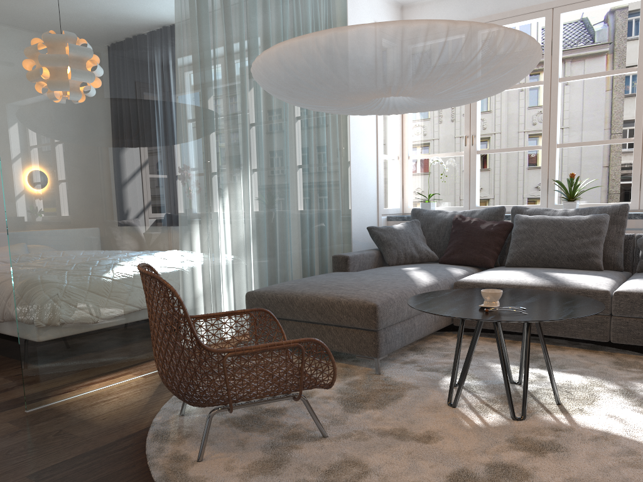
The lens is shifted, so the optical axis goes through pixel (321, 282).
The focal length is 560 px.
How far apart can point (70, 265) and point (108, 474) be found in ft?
3.92

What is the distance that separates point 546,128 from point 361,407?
10.9 ft

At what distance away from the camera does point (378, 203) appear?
16.9 feet

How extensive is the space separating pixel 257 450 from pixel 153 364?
1311 millimetres

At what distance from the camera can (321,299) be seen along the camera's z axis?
318cm

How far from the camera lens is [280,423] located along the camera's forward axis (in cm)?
238

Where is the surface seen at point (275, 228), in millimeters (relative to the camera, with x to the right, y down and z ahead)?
(-332, -389, 3998)

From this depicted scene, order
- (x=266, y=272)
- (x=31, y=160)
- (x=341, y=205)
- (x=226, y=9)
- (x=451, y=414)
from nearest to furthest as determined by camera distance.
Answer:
(x=451, y=414) < (x=31, y=160) < (x=226, y=9) < (x=266, y=272) < (x=341, y=205)

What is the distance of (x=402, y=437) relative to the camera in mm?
2201

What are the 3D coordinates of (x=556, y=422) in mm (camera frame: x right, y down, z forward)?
(972, 579, 2295)

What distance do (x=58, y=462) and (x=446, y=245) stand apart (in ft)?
10.9

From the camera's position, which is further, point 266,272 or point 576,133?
point 576,133

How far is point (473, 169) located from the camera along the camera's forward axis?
5.08 m

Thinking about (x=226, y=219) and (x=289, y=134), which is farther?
(x=289, y=134)

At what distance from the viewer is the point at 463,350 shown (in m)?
3.44

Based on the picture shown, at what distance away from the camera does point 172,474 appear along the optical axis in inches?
76.8

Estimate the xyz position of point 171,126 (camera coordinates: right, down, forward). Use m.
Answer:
(-0.86, -0.90, 3.21)

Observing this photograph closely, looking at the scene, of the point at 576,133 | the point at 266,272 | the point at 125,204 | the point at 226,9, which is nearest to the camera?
the point at 125,204

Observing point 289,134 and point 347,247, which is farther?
point 347,247

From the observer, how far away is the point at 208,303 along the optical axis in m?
3.52

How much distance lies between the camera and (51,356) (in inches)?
106

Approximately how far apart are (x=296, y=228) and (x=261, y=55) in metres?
1.75

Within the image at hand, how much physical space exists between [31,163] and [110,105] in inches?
21.5
